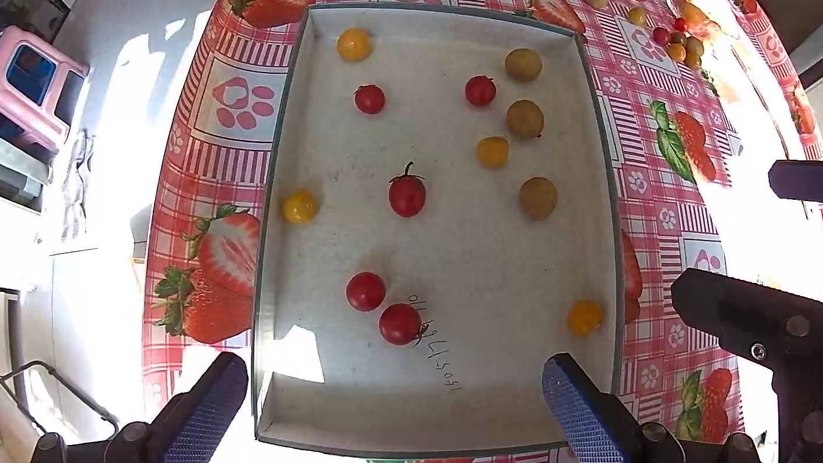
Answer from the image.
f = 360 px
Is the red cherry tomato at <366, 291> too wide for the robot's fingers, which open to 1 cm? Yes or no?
Yes
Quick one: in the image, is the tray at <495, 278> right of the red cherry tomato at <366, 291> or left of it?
Right
